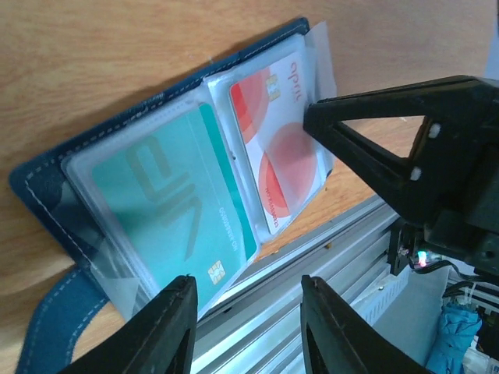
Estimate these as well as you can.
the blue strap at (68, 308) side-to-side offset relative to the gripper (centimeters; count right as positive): -6.6
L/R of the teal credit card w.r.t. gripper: left
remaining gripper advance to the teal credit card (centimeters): 3.3
